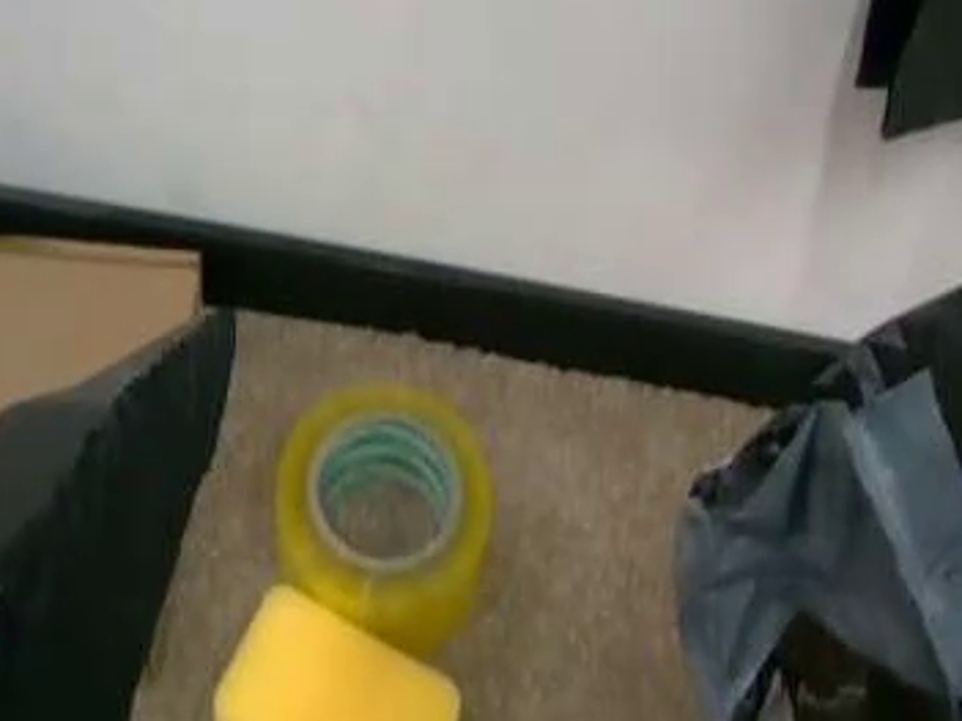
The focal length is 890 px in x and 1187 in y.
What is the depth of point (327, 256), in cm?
58.8
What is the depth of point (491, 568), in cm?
53.9
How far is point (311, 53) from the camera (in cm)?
51.3
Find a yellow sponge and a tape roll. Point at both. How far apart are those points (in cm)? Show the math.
Yellow sponge: pixel (327, 714), depth ≈ 44.2 cm
Tape roll: pixel (357, 440), depth ≈ 52.8 cm
Gap in the image plane ≈ 9.5 cm
Depth gap = 52.8 - 44.2 = 8.6 cm
Straight-line distance = √(gap in the image plane² + depth gap²) = √(9.5² + 8.6²) = 12.8 cm
